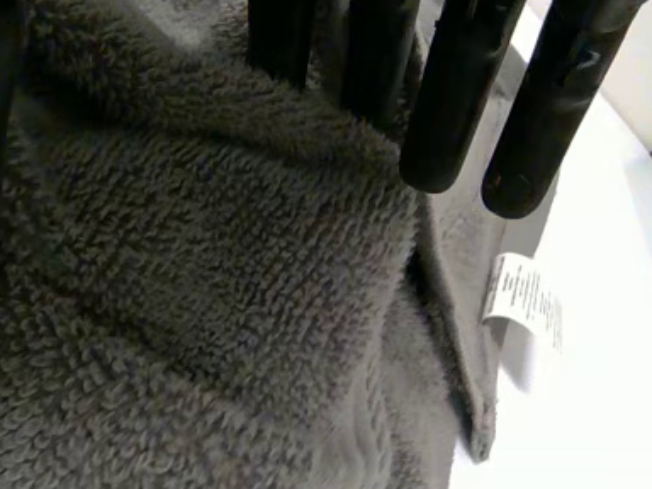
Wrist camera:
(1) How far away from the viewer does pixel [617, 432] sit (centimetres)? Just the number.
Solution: 34.0
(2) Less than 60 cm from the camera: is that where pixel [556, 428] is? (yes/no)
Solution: Yes.
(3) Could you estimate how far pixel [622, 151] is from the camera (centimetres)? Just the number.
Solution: 70.1
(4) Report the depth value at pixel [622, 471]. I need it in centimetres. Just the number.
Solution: 32.0
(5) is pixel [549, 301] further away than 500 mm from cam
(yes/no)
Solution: No.
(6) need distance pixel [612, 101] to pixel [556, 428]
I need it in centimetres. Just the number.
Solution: 57.6
